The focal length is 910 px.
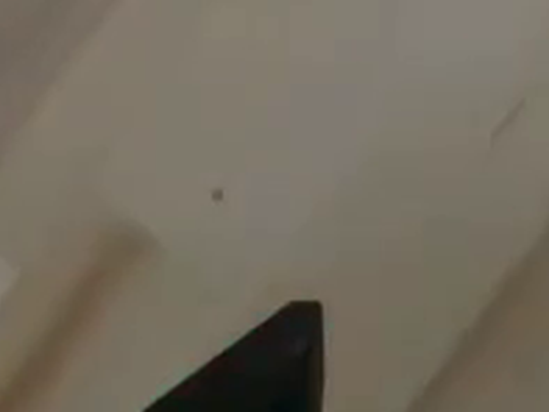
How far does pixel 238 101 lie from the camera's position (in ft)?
0.708

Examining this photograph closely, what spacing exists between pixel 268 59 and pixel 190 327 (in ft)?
0.215

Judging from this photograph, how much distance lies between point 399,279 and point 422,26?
2.35 inches

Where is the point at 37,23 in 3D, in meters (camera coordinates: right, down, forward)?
(-0.056, -0.044, 0.224)

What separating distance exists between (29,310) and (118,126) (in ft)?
0.159

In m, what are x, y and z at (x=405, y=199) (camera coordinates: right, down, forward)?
(0.031, -0.002, 0.209)

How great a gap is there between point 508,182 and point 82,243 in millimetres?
101

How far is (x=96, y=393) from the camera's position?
0.720ft

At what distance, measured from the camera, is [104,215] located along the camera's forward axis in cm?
22.0

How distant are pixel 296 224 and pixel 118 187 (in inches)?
1.71

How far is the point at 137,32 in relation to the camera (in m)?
0.220

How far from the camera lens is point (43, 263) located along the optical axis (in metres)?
0.222

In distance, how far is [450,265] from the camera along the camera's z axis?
8.15 inches

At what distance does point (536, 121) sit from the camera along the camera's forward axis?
0.671ft

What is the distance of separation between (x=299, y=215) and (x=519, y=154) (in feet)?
0.175

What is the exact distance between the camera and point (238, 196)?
215mm

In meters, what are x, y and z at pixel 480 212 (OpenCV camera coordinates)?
(0.048, 0.002, 0.206)

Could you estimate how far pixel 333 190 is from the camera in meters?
0.212
